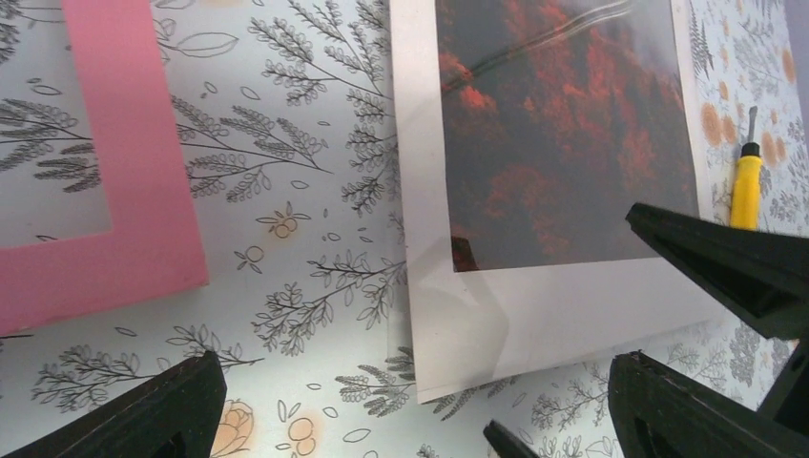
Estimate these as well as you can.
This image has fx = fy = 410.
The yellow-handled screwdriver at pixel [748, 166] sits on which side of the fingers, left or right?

Right.

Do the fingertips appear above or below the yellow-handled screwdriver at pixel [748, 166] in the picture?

Below.

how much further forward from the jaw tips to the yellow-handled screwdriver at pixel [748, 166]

About 30.3 cm.

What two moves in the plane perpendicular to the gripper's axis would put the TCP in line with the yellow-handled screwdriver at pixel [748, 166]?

Right: 31.4 cm, down: 3.8 cm.

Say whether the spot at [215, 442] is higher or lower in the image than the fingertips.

Lower.

